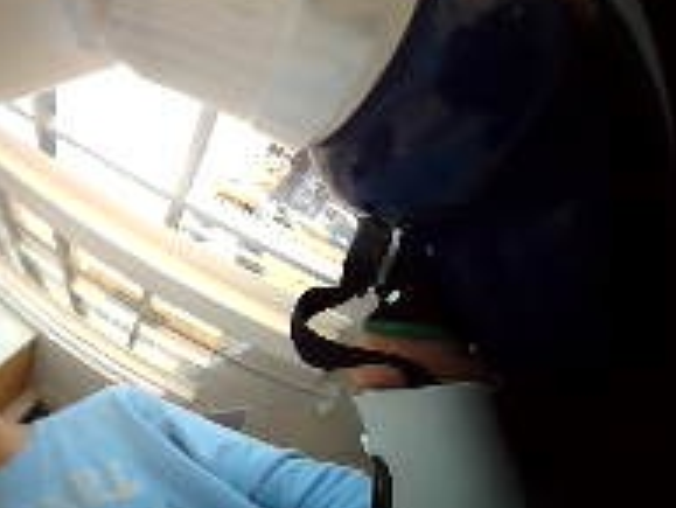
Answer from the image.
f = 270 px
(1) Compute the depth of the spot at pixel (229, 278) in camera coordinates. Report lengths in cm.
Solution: About 125.8 centimetres
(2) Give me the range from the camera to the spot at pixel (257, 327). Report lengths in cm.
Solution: About 127.0 centimetres
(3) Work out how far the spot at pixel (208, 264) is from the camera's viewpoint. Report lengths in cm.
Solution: About 121.0 centimetres
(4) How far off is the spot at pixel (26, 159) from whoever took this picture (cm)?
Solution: About 70.7 centimetres
